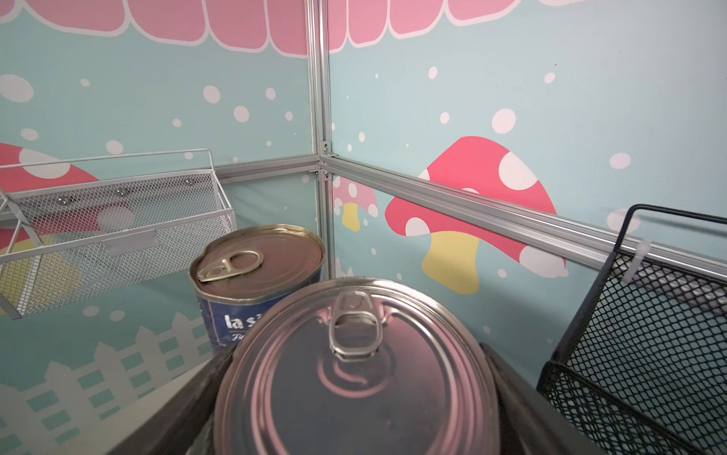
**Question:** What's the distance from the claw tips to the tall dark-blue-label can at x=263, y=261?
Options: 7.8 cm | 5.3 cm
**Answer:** 7.8 cm

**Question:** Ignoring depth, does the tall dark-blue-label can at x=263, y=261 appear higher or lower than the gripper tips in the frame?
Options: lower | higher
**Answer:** higher

